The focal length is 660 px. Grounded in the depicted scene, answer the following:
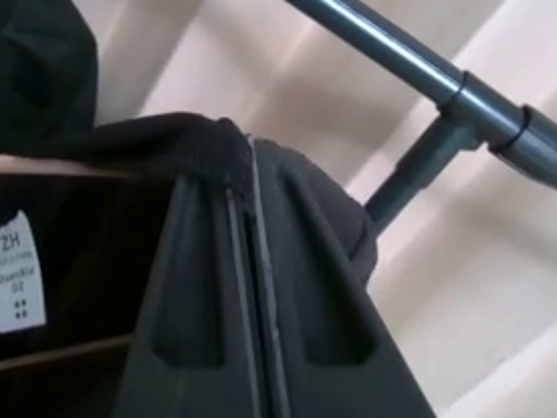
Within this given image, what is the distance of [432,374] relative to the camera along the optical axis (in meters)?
0.737

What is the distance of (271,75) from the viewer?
1.919ft

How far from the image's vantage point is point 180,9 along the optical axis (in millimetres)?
548

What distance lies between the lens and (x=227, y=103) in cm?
61.0

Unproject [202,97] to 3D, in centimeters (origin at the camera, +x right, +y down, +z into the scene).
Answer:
(-7.2, -10.4, 60.4)

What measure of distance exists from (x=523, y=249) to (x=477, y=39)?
0.718 feet

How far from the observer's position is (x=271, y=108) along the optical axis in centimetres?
60.7

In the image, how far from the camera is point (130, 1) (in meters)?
0.538

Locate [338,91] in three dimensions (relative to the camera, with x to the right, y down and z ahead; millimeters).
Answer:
(51, -105, 589)

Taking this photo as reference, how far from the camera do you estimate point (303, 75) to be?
583 millimetres

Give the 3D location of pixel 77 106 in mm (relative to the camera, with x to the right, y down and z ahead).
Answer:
(-184, -95, 578)

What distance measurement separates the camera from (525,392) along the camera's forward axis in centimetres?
72.5

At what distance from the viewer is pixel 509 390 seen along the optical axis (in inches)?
28.69
